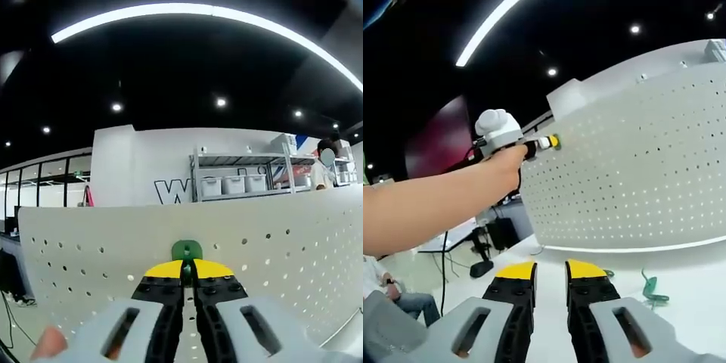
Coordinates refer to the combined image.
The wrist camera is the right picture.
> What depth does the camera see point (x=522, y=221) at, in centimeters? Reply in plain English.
The distance between the lens and point (x=522, y=221) is 236.4 cm.
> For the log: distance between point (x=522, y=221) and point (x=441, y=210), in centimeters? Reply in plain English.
In the real scene, point (x=522, y=221) and point (x=441, y=210) are separated by 228.1 cm, point to point.
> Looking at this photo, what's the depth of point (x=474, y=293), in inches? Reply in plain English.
In camera coordinates, point (x=474, y=293) has a depth of 13.4 in.
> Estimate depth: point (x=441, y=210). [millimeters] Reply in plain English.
Point (x=441, y=210) lies at roughly 168 mm from the camera.
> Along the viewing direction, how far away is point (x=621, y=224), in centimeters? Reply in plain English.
Looking through the camera, point (x=621, y=224) is about 33.9 cm away.
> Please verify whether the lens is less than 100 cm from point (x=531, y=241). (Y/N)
Y
